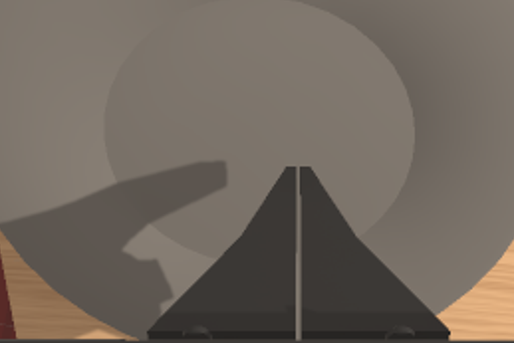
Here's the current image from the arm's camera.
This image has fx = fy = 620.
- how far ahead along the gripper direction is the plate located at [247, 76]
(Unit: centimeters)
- 1.8 centimeters
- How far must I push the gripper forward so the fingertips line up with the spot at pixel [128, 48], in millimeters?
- 17 millimeters
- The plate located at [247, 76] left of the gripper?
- yes
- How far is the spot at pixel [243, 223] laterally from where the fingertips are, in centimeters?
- 1.8 centimeters to the left
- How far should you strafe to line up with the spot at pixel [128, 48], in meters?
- 0.046 meters to the left
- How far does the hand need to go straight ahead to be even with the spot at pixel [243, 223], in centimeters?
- 1.8 centimeters
